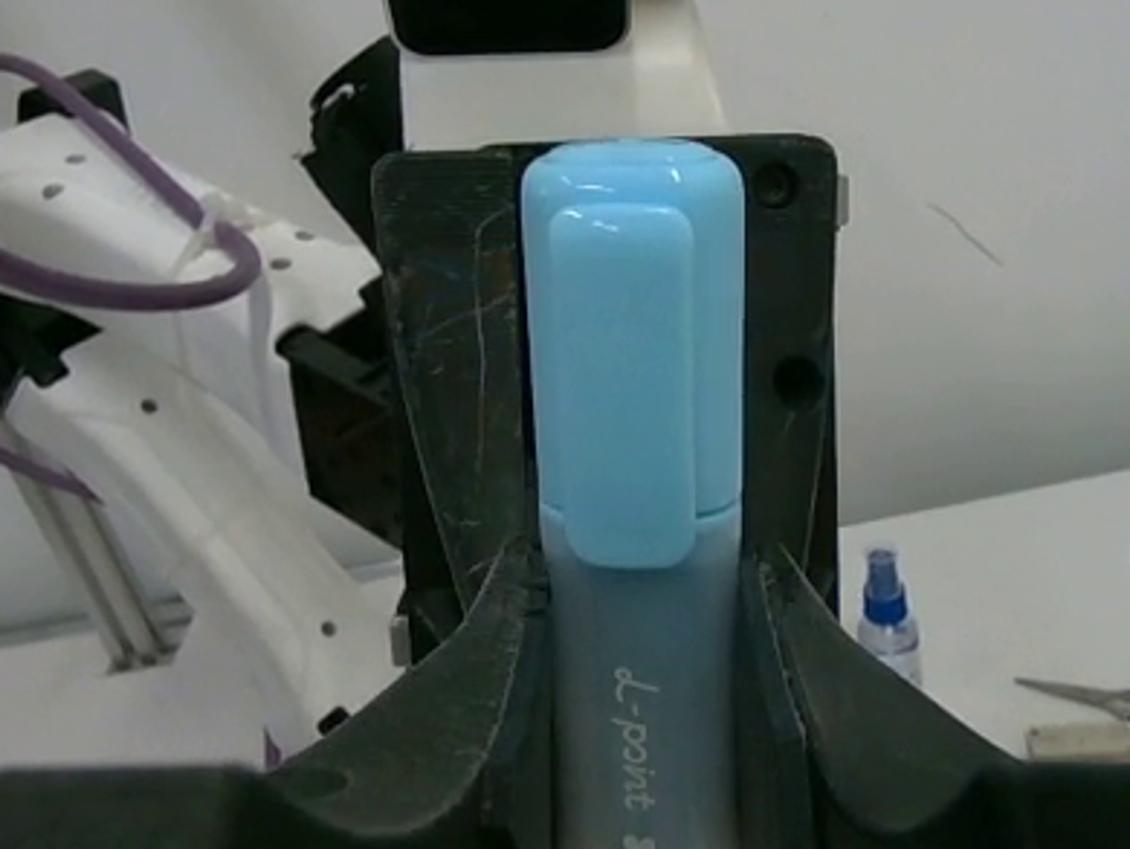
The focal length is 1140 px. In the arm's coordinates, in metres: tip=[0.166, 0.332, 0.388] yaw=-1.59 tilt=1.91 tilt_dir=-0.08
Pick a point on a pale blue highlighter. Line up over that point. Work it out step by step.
Pale blue highlighter: pixel (633, 230)
Where the gripper would land: below the image
Gap right in the image ≈ 0.006 m
Gap up in the image ≈ -0.011 m (measured parallel to the ground, though from here the point appears above the landing spot)
Image right, in the arm's axes = (cos(yaw), sin(yaw)) = (cos(-1.59), sin(-1.59)) = (-0.019, -1.000)
Image up, in the arm's axes = (-sin(yaw), cos(yaw)) = (1.000, -0.019)
Move = gap right · image right + gap up · image up = 0.006 · (-0.019, -1.000) + (-0.011) · (1.000, -0.019) = (-0.011, -0.006) m
New position = tip + move = (0.166, 0.332) + (-0.011, -0.006) = (0.155, 0.326) m
Distance to move = √((-0.011)² + (-0.006)²) = 0.013 m
Lined up before moving (within 0.02 m)? 0.013 < 0.02, so yes
